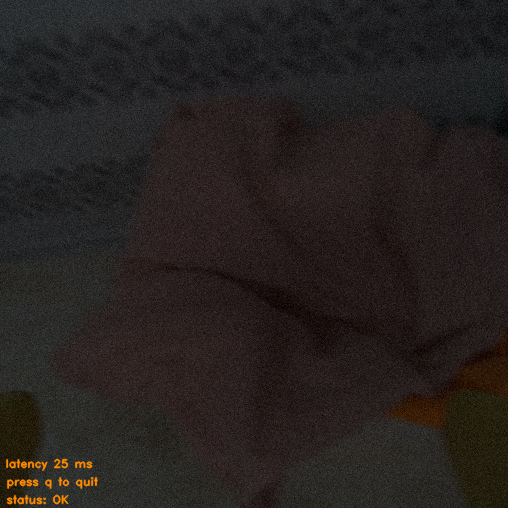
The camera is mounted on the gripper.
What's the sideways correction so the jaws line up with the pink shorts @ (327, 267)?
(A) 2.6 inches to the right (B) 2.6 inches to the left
(A) 2.6 inches to the right
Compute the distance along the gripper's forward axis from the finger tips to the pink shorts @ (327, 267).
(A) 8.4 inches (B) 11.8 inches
(A) 8.4 inches
